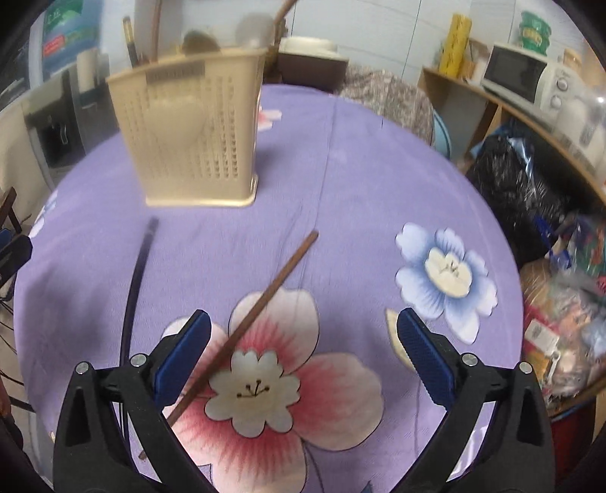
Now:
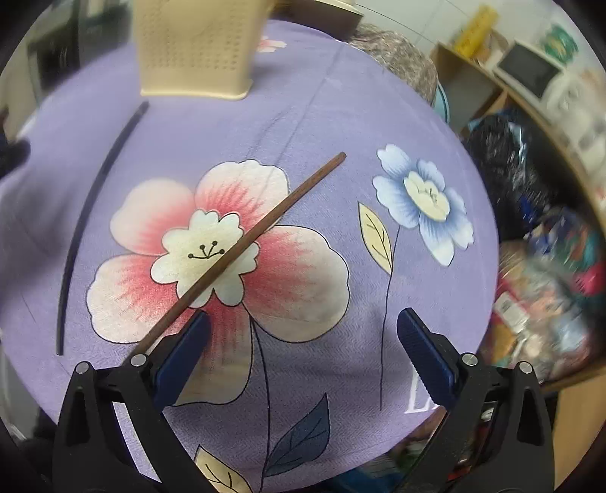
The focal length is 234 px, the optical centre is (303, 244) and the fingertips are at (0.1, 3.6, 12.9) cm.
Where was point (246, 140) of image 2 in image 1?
[265, 260]
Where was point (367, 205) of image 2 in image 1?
[394, 309]
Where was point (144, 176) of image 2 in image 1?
[174, 313]
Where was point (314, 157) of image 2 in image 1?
[336, 267]
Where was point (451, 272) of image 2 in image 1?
[477, 346]
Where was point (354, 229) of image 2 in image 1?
[383, 340]
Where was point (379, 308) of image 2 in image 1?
[412, 407]
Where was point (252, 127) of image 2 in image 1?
[268, 243]
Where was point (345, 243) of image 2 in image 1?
[376, 357]
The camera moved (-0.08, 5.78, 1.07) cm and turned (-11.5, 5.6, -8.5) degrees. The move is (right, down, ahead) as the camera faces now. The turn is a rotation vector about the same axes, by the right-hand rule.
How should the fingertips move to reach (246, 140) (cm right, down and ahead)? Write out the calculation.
In image 1: (265, 260)
Lens distortion: too large to triangulate
Depth by eye ≈ 18.1 cm
Right of the camera ≈ -4.9 cm
Down from the camera ≈ -8.9 cm
Offset = (right, down, depth) - fingertips = (-4.9, -8.9, 18.1) - (0.1, 3.6, 12.9) = (-5.0, -12.5, 5.2) cm
Would closing now pinch that exact spot? no
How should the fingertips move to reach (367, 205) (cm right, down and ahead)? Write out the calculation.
In image 1: (394, 309)
Lens distortion: too large to triangulate
Depth by eye ≈ 18.5 cm
Right of the camera ≈ 5.3 cm
Down from the camera ≈ -3.2 cm
Offset = (right, down, depth) - fingertips = (5.3, -3.2, 18.5) - (0.1, 3.6, 12.9) = (5.2, -6.8, 5.6) cm
Would closing now pinch that exact spot? no
